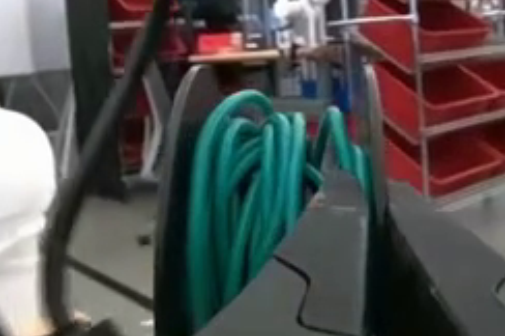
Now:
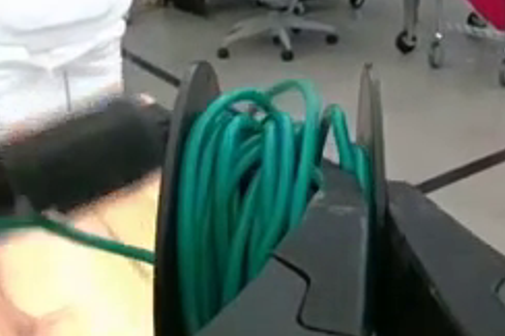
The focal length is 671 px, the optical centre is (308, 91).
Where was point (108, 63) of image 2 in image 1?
[26, 262]
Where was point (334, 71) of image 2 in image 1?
hidden
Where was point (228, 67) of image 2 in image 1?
[149, 255]
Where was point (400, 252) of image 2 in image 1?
on the gripper
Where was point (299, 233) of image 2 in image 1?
on the gripper
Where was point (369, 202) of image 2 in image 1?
on the gripper
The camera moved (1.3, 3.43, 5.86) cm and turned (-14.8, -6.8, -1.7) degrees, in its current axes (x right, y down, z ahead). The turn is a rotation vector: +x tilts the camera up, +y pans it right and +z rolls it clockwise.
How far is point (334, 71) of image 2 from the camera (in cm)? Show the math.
Match in image 1: hidden, so can't triangulate
Depth ≈ 335.0 cm
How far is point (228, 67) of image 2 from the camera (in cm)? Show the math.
Match in image 1: (149, 255)
Lens distortion: small
Corrected for the turn = (149, 255) rotated by (14.8, 6.8, 1.7) degrees = (233, 73)
Parallax in y = 73 - 67 = 6 px, too small to triangulate
Depth ≈ 348.6 cm
